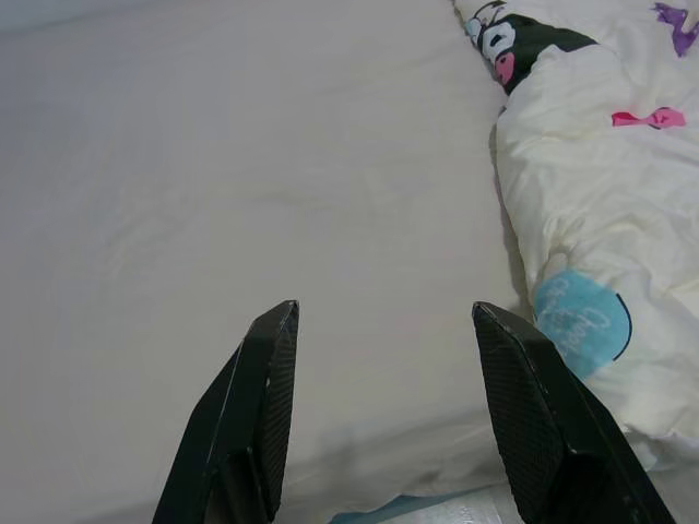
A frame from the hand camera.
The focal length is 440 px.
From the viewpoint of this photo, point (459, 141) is 50.6 cm away.
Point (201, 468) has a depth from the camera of 6.5 cm.
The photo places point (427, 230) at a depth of 43.1 cm.
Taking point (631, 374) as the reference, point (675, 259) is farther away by 7.4 cm.
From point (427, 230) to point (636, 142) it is 21.4 cm.
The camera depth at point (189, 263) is 43.4 cm.
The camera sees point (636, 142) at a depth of 42.3 cm.
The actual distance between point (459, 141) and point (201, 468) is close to 49.3 cm.
